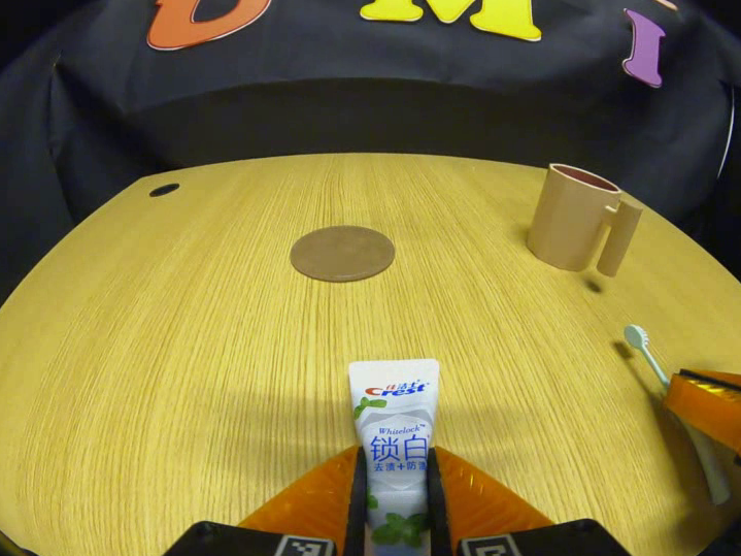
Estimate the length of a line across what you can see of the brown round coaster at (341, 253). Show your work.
Physical size ≈ 9.3 cm
Edges: (291, 253), (394, 253)
Size in pixels = 394 − 291 = 103 px
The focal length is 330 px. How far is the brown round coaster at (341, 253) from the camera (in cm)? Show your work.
Depth = focal length × physical size ÷ size in pixels = 330 × 9.3 ÷ 103 = 29.8 cm
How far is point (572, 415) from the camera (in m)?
0.180
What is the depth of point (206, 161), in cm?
47.4
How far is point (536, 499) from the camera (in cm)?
13.9
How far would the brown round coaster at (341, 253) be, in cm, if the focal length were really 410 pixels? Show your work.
Depth = focal length × physical size ÷ size in pixels = 410 × 9.3 ÷ 103 = 37.0 cm
